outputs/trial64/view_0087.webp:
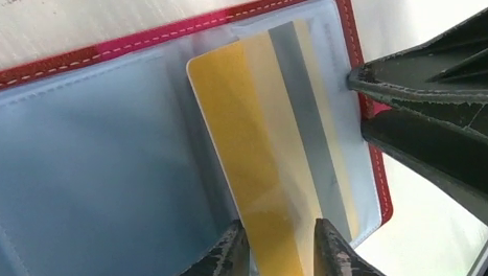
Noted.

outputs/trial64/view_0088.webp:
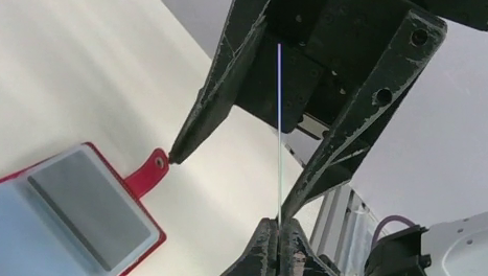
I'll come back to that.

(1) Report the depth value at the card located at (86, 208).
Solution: Around 33.5 centimetres.
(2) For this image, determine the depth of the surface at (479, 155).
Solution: Around 63.0 centimetres.
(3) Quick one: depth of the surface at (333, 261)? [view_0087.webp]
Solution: Around 9.9 centimetres.
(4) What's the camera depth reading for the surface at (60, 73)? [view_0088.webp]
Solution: Around 41.0 centimetres.
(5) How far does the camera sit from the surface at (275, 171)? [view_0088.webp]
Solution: Around 58.3 centimetres.
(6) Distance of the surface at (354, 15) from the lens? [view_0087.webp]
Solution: Around 17.8 centimetres.
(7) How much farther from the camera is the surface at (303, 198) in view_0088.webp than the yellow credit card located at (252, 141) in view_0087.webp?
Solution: 6.9 centimetres.
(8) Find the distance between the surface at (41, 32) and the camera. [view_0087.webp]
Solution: Around 11.5 centimetres.
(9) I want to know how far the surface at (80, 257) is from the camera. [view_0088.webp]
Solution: Around 31.2 centimetres.
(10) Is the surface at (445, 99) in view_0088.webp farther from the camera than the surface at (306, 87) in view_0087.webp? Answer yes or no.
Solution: Yes.
